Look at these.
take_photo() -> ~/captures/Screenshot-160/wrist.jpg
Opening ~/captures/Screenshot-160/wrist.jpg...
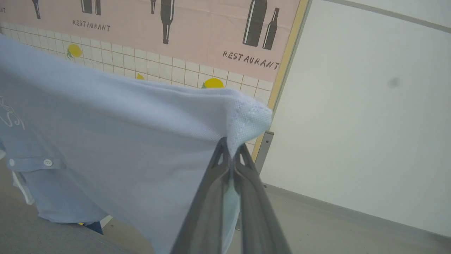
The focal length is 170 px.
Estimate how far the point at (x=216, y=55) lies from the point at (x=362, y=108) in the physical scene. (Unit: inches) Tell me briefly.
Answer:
Around 23.2 inches.
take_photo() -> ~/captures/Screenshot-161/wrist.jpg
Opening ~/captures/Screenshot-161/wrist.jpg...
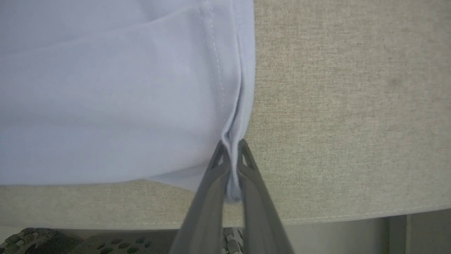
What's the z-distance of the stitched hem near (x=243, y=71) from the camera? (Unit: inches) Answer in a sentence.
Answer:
I'd say 3.9 inches.
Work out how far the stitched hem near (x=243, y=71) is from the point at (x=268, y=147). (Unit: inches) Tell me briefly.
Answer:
About 1.9 inches.
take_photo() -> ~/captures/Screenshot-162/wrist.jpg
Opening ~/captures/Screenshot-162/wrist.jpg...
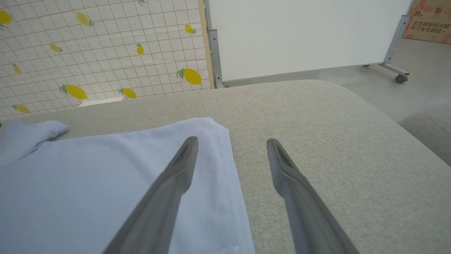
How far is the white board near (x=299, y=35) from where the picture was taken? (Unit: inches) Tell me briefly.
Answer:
39.0 inches or so.
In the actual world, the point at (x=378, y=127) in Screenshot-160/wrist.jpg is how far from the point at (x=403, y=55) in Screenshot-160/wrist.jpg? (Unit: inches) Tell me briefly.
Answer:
Straight line: 10.7 inches.
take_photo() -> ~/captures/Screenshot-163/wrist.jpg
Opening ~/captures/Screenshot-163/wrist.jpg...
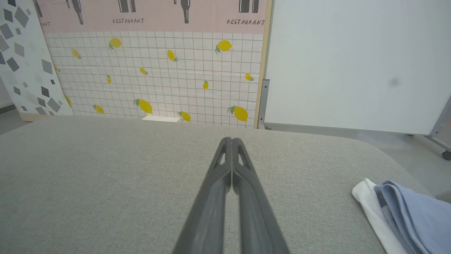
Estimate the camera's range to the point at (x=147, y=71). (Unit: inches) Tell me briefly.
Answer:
Roughly 38.0 inches.
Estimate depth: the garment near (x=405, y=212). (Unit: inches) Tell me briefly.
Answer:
Close to 8.2 inches.
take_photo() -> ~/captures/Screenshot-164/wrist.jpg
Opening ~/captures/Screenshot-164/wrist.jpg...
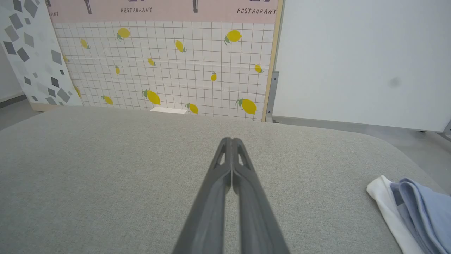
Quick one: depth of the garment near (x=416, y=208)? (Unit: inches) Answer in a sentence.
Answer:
The garment near (x=416, y=208) sits about 8.4 inches away.
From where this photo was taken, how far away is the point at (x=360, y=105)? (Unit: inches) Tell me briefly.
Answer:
About 41.9 inches.
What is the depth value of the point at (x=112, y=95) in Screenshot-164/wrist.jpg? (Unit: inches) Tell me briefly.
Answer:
About 43.9 inches.
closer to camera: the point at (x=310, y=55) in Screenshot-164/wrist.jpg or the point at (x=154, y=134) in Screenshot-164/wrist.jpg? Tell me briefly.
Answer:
Should be the point at (x=154, y=134) in Screenshot-164/wrist.jpg.
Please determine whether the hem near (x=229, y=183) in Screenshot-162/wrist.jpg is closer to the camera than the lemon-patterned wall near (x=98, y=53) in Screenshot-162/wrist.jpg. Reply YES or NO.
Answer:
YES
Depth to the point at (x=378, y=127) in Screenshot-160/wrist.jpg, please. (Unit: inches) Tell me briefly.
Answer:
26.8 inches from the camera.
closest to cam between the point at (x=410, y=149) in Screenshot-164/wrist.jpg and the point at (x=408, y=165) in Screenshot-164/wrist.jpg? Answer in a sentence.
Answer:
That would be the point at (x=408, y=165) in Screenshot-164/wrist.jpg.
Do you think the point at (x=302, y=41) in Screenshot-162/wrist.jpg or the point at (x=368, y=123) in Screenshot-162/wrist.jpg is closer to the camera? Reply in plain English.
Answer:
The point at (x=368, y=123) in Screenshot-162/wrist.jpg, by the look of it.
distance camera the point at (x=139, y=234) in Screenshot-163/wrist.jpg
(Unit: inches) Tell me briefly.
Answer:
Roughly 8.9 inches.
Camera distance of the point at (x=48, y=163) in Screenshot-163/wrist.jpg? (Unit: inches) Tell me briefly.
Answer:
Estimated at 13.0 inches.
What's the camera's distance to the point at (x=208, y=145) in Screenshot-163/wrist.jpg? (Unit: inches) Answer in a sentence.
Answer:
It's 16.2 inches away.
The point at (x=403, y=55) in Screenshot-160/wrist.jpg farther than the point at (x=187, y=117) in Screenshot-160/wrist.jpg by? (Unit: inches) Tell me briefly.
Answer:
Roughly 17.1 inches.
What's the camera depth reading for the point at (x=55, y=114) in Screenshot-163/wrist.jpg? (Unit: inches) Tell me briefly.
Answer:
About 46.3 inches.
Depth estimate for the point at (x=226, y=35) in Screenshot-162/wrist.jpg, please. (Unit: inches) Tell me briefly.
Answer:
Close to 37.2 inches.
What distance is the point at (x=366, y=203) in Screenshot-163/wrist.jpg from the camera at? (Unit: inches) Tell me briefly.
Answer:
10.3 inches.
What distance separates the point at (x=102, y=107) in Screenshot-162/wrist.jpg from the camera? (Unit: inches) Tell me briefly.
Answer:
Depth: 14.9 inches.
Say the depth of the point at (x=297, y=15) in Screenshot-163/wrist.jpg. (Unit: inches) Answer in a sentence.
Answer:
It's 35.6 inches away.
